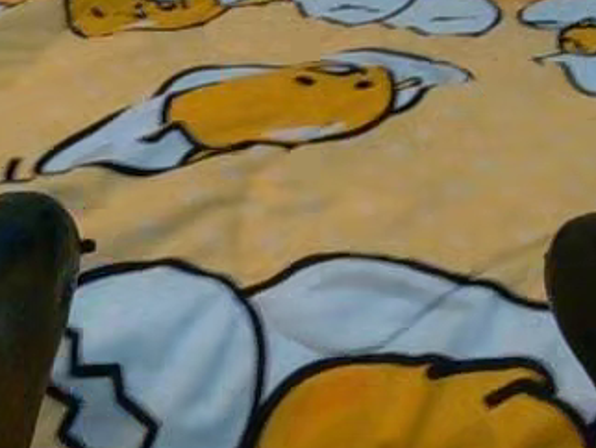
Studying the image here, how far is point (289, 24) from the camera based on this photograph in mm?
589

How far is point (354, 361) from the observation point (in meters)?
0.315

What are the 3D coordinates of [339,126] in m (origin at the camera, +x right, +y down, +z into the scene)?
(0.023, -0.056, 0.431)

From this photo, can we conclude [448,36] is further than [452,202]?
Yes

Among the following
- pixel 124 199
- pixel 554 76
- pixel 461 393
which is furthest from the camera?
pixel 554 76

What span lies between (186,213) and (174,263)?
3.1 cm

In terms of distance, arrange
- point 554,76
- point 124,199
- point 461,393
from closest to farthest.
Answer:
point 461,393
point 124,199
point 554,76

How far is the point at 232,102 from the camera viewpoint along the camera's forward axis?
0.446m

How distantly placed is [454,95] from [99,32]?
27.0cm

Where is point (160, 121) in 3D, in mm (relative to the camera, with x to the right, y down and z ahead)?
(-80, -59, 425)

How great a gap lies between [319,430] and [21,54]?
1.139ft

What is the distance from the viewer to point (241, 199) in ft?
1.221

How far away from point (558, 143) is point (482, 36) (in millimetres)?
169

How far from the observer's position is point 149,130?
0.417 meters

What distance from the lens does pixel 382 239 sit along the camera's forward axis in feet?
1.168

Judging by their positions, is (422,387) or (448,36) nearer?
(422,387)

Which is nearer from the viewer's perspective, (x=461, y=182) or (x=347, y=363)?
(x=347, y=363)

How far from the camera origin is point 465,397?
1.013 ft

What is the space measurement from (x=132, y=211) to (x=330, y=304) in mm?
106

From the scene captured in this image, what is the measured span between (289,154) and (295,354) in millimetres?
126

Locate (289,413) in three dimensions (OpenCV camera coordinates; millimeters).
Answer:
(-4, 76, 307)

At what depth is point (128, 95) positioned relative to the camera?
45.7 centimetres

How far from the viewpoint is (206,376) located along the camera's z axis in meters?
0.312
